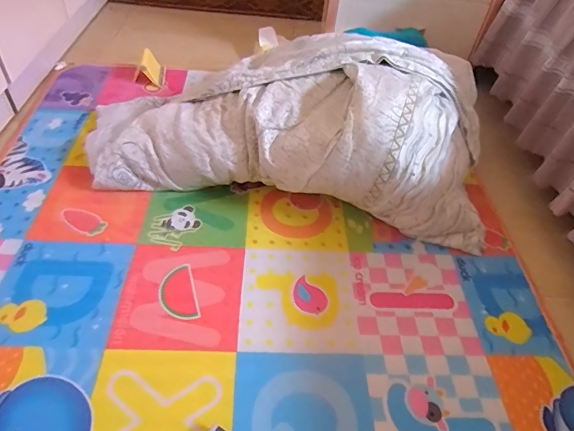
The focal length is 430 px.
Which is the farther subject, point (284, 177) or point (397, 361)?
point (284, 177)

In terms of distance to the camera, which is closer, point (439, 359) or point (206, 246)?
point (439, 359)

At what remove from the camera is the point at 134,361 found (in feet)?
2.236

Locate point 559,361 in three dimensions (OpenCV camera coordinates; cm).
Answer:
(46.7, 25.1, 73.1)

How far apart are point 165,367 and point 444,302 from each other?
0.508 m

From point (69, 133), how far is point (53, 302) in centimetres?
49.9

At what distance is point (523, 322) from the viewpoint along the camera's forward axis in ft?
2.544

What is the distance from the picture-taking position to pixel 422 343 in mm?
742

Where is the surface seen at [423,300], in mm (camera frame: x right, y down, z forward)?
(255, 158, 798)

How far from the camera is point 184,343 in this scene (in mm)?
709

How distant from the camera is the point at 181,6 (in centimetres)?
161.2

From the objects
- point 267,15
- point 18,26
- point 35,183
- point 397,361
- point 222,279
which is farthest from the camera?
point 267,15

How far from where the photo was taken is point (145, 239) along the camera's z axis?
0.850 meters

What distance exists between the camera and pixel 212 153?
34.08 inches

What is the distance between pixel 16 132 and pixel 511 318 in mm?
1188

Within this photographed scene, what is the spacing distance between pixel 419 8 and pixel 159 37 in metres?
0.867

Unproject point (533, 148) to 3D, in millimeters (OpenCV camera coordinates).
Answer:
(581, -159, 1006)

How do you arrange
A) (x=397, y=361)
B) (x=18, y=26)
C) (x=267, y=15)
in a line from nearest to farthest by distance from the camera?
1. (x=397, y=361)
2. (x=18, y=26)
3. (x=267, y=15)

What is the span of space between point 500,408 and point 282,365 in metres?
0.350

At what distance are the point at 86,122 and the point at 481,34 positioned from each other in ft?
3.706

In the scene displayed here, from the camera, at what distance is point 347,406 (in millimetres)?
658

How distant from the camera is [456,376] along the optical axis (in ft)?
2.308

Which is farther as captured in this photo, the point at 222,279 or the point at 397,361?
the point at 222,279
